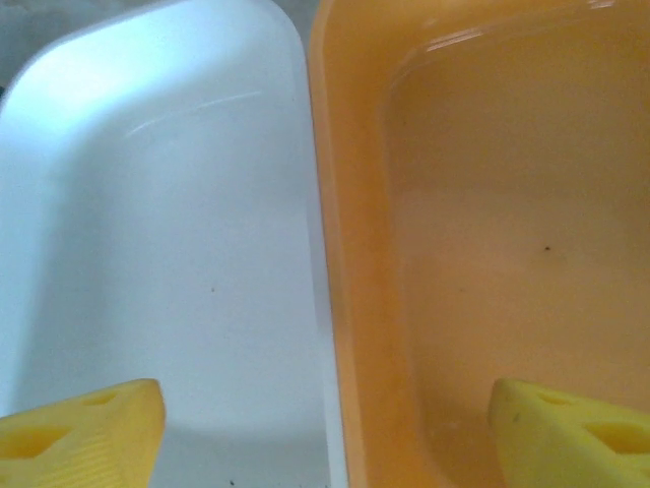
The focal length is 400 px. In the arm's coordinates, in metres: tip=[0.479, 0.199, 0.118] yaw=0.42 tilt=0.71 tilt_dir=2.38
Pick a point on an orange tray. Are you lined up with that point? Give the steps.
Orange tray: pixel (508, 224)
Where the gripper would land if lowered straight down: (386, 365)
Gap right in the picture ≈ 0.055 m
Gap up in the picture ≈ 0.061 m
Picture right, in the arm's axes = (cos(yaw), sin(yaw)) = (cos(0.42), sin(0.42)) = (0.913, 0.408)
Picture up, in the arm's axes = (-sin(yaw), cos(yaw)) = (-0.408, 0.913)
Move = gap right × picture right + gap up × picture up = 0.055 × (0.913, 0.408) + 0.061 × (-0.408, 0.913) = (0.025, 0.078) m
Target = tip + move = (0.479, 0.199) + (0.025, 0.078) = (0.504, 0.277) m
Length of the move = √(0.025² + 0.078²) = 0.082 m
Lined up (within 0.02 m)? 0.082 ≥ 0.02, so no
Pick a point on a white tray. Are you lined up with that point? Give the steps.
White tray: pixel (173, 234)
Where the gripper would land if lowered straight down: (386, 365)
Gap right in the picture ≈ -0.121 m
Gap up in the picture ≈ 0.068 m
Picture right, in the arm's axes = (cos(yaw), sin(yaw)) = (cos(0.42), sin(0.42)) = (0.913, 0.408)
Picture up, in the arm's axes = (-sin(yaw), cos(yaw)) = (-0.408, 0.913)
Move = gap right × picture right + gap up × picture up = -0.121 × (0.913, 0.408) + 0.068 × (-0.408, 0.913) = (-0.138, 0.013) m
Target = tip + move = (0.479, 0.199) + (-0.138, 0.013) = (0.341, 0.212) m
Length of the move = √((-0.138)² + 0.013²) = 0.139 m
Lined up (within 0.02 m)? 0.139 ≥ 0.02, so no
